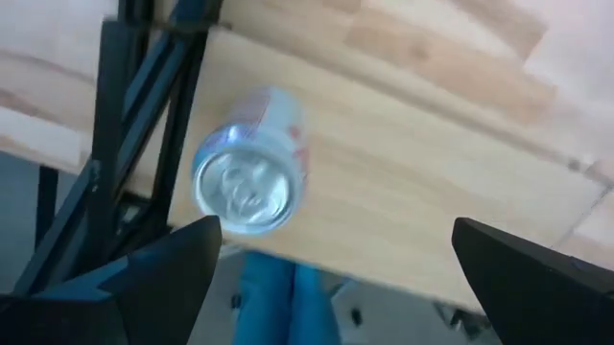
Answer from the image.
(1) What translation, sideways and vertical only, points the jaws at the can at (251, 165)?
A) 0.04 metres left / 0.01 metres up B) 0.04 metres right / 0.01 metres up
Solution: A)
(2) Guess how far the can at (251, 165) is from the lens.
A) 0.09 metres B) 0.16 metres C) 0.05 metres D) 0.29 metres
Solution: B)
